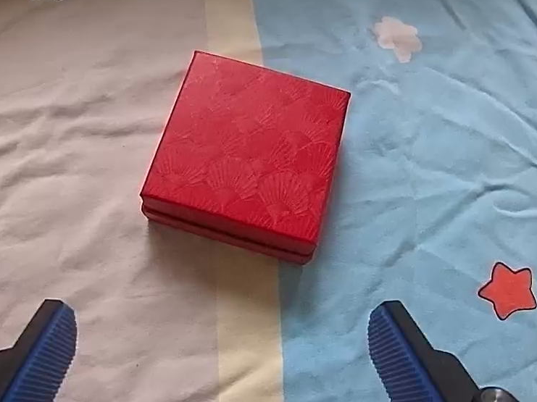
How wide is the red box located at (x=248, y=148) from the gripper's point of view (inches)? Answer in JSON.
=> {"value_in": 2.6}
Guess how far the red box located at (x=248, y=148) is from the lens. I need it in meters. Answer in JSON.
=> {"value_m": 0.165}
